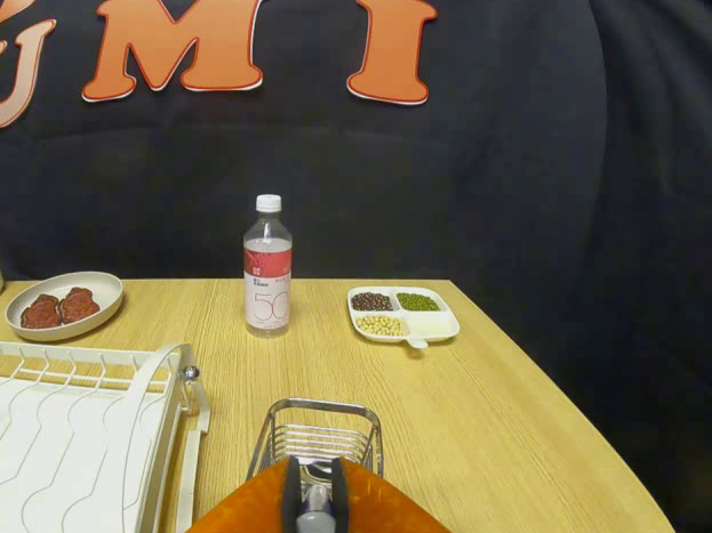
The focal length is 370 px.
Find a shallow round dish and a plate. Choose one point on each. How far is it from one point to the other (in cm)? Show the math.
Shallow round dish: at (105, 287), depth ≈ 54.5 cm
Plate: at (431, 326), depth ≈ 47.0 cm
Offset in the image plane ≈ 49.6 cm
Depth offset = 54.5 - 47.0 = 7.5 cm
Total distance = √(offset in the image plane² + depth offset²) = √(49.6² + 7.5²) = 50.2 cm
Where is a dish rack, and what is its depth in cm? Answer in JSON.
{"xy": [9, 435], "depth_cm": 24.8}
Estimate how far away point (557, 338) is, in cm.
73.8
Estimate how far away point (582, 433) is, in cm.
28.9
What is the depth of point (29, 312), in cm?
45.0
